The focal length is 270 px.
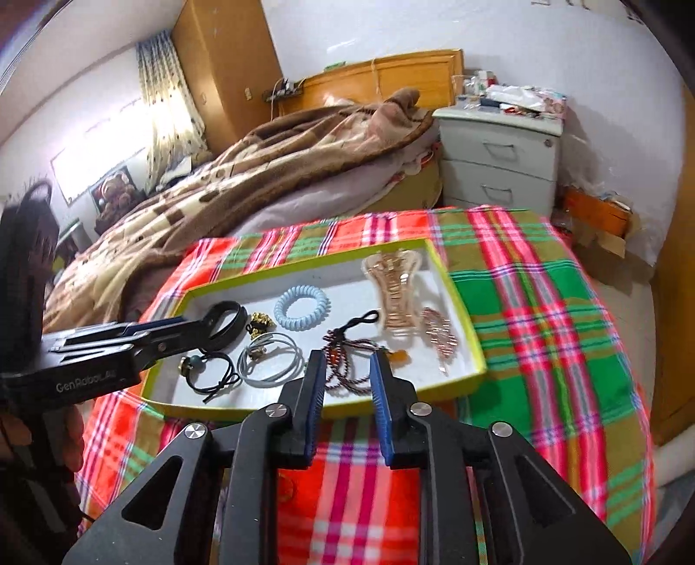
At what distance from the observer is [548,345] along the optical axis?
0.164 metres

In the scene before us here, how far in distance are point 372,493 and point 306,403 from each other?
103 millimetres

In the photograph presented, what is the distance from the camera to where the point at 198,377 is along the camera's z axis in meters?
0.220

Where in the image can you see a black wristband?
(225,324)

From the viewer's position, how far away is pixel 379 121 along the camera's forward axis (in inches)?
28.06

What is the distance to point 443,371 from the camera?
178 millimetres

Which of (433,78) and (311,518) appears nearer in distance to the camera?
(311,518)

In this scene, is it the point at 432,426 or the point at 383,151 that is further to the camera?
the point at 383,151

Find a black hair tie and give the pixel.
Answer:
(213, 368)

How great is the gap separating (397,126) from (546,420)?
2.711ft

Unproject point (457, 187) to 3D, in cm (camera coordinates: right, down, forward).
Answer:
(36.8, -34.4, 77.9)

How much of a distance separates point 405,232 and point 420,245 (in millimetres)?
66

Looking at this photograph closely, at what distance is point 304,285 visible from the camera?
26.9cm

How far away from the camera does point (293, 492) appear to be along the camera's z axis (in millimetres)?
137

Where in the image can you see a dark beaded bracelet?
(343, 360)

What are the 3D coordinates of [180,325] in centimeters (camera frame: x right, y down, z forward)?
(-10.5, 2.1, 14.6)

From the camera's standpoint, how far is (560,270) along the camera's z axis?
0.688ft

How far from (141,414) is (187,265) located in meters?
0.269

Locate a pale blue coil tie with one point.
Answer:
(301, 307)

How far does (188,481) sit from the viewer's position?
46 millimetres
